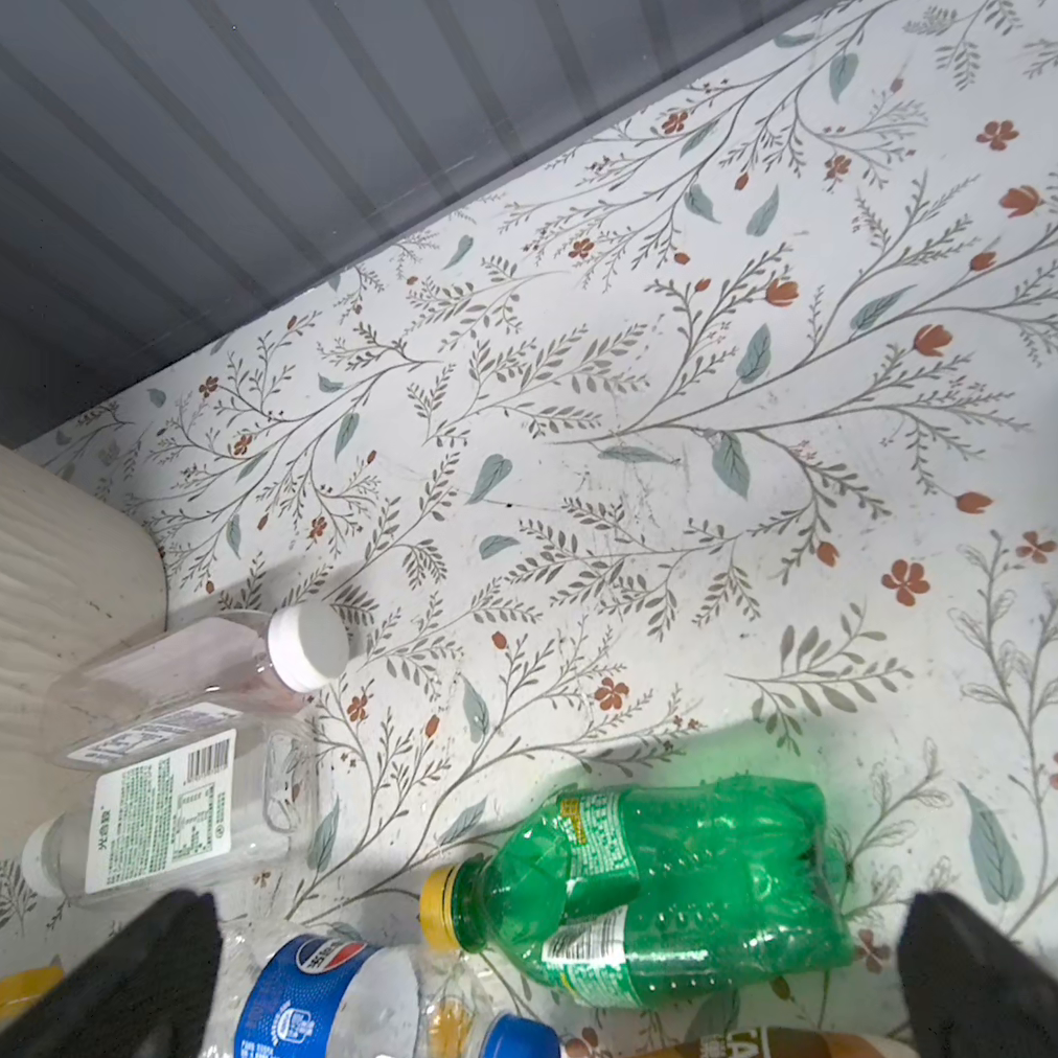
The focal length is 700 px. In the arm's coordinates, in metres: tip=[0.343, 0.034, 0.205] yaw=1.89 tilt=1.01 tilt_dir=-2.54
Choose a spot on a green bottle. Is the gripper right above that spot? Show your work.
Green bottle: at (660, 894)
Going straight down, the gripper lands at: (758, 931)
Error right in the picture ~ -0.031 m
Error up in the picture ~ 0.010 m
Picture right, in the arm's axes = (cos(yaw), sin(yaw)) = (cos(1.89), sin(1.89)) = (-0.314, 0.949)
Picture up, in the arm's axes = (-sin(yaw), cos(yaw)) = (-0.949, -0.314)
Move = error right * picture right + error up * picture up = -0.031 * (-0.314, 0.949) + 0.010 * (-0.949, -0.314) = (0.000, -0.033) m
New position = tip + move = (0.343, 0.034) + (0.000, -0.033) = (0.343, 0.001) m
Length of the move = sqrt(0.000**2 + (-0.033)**2) = 0.033 m
Lined up (within 0.02 m)? 0.033 >= 0.02, so no
